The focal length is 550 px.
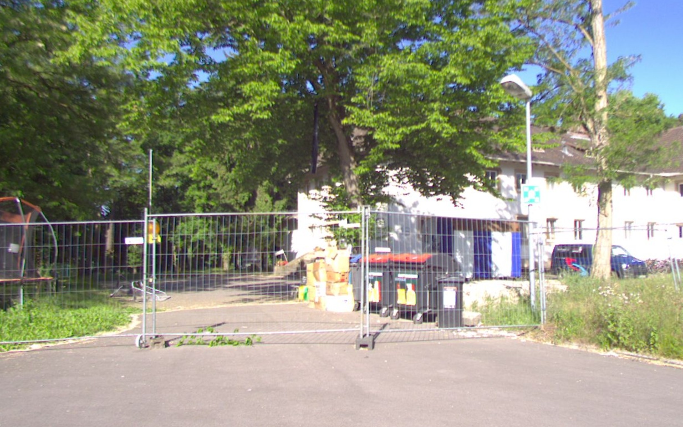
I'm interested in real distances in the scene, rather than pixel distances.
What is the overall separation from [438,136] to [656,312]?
283 inches

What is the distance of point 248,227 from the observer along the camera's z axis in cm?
4282

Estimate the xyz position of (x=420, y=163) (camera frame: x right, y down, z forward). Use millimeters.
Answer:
(2430, -1485, 16894)

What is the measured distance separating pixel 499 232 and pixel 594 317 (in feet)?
44.1

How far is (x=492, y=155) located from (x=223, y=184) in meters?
30.2

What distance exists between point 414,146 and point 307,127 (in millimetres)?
3819

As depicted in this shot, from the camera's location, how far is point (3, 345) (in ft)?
27.8

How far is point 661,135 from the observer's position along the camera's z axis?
16440 millimetres

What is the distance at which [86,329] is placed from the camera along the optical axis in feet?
36.2

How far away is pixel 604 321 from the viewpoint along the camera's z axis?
8813 mm

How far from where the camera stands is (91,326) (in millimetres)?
11303

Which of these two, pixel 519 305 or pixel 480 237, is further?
pixel 480 237

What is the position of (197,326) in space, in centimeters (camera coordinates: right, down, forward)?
(-294, 227, 1145)

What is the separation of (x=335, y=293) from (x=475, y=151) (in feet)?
16.1

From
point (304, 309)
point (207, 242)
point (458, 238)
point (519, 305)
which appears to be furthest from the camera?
point (207, 242)

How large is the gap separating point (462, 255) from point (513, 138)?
6554 millimetres

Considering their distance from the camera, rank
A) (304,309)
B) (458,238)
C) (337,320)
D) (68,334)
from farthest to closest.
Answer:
(458,238)
(304,309)
(337,320)
(68,334)

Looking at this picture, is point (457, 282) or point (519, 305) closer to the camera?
point (457, 282)

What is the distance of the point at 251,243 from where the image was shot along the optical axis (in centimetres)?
4207

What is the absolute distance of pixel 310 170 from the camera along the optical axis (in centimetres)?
1908

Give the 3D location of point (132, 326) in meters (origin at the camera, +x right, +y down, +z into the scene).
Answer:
(-4.59, 2.44, 12.34)

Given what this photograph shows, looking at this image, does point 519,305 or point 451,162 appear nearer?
point 519,305

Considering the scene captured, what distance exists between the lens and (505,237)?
22424mm
